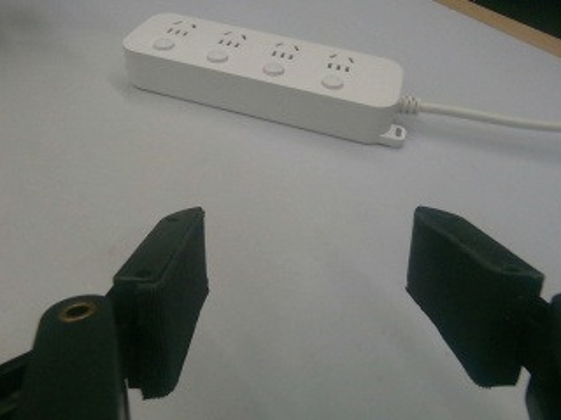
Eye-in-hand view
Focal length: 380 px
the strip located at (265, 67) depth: 26.2 cm
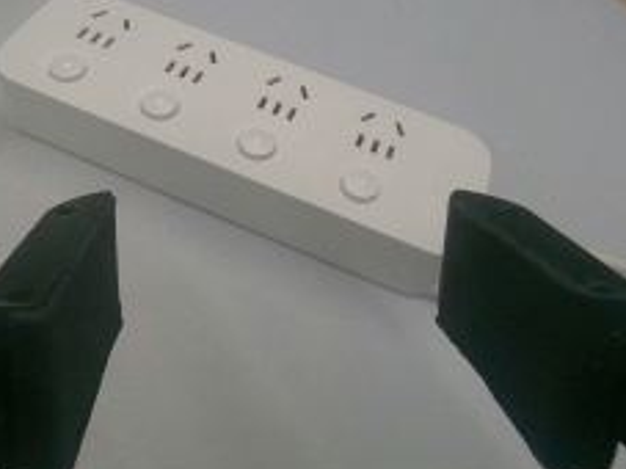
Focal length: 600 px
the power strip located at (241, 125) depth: 23.2 cm
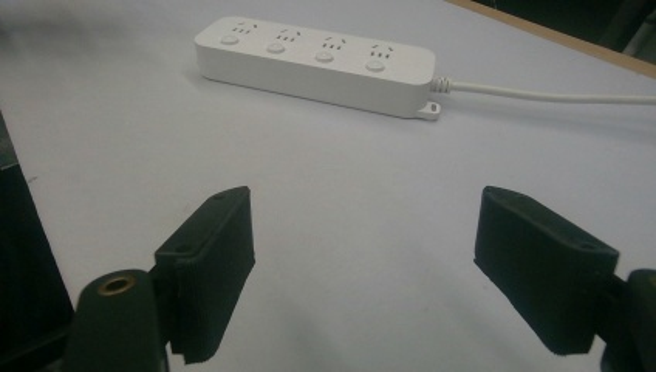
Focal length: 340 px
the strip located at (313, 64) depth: 26.4 cm
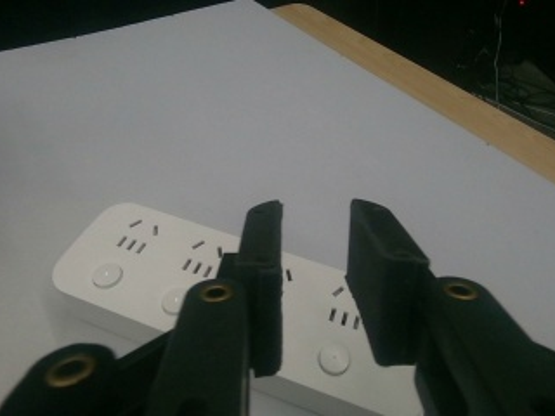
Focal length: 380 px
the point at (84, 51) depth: 42.5 cm
